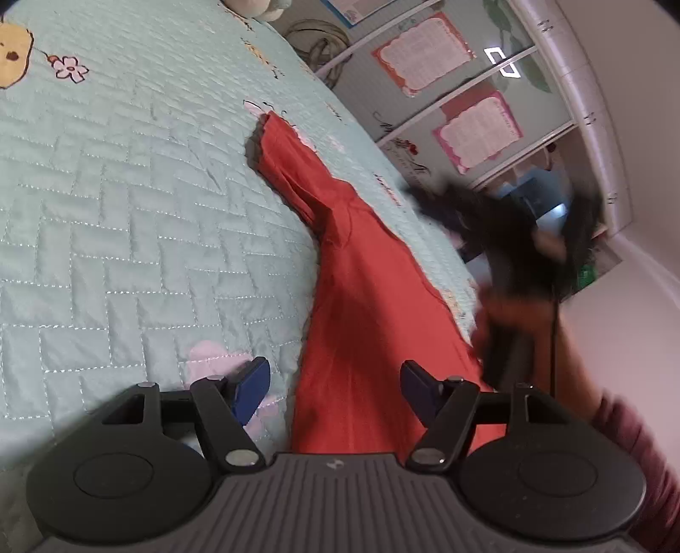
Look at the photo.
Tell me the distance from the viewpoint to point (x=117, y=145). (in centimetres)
Roughly 12.0cm from the viewpoint.
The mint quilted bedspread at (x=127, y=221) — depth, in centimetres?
Roughly 11.3cm.
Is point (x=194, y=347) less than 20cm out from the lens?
Yes
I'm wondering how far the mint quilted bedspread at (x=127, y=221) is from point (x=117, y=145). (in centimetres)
About 4.8cm, straight-line.
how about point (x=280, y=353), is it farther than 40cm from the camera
No
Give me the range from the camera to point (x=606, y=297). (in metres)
Point (x=606, y=297) sits about 2.107m away.
